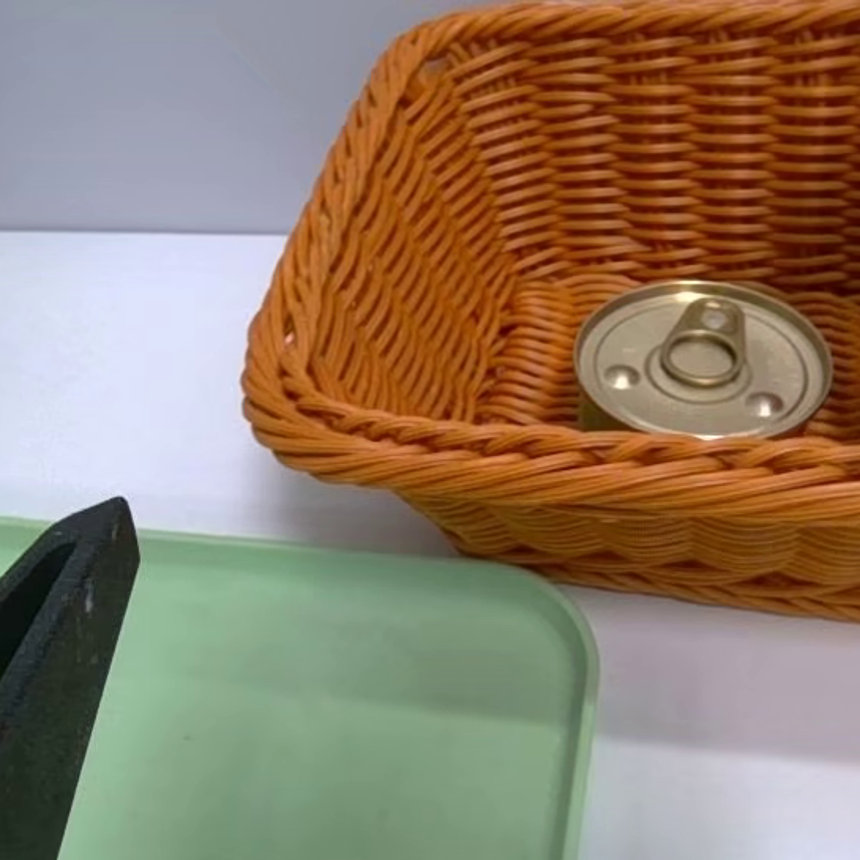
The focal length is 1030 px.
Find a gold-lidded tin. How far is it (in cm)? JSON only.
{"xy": [704, 360], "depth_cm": 27.0}
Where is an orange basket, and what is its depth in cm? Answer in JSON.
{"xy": [598, 147], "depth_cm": 33.0}
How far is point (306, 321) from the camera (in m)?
0.23
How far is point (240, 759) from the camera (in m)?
0.26
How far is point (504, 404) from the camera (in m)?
0.32
